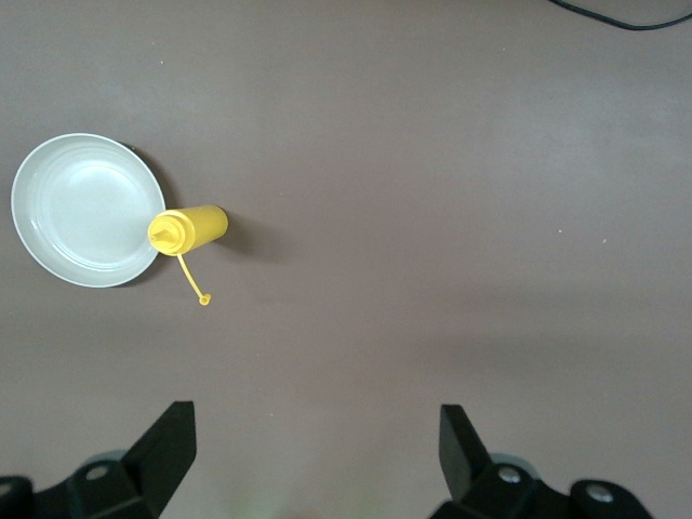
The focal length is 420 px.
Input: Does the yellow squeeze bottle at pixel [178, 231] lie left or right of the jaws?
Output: left
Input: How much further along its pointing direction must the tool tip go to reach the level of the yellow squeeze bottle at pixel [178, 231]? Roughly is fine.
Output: ~10 in
